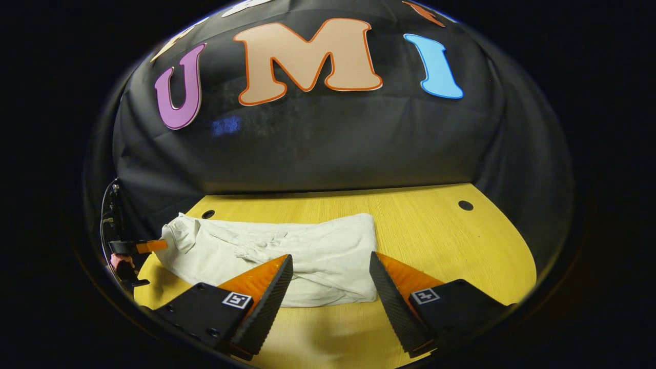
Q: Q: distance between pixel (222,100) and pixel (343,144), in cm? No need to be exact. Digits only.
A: 34
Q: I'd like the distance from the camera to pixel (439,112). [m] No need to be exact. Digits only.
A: 0.33
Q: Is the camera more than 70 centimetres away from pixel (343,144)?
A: No
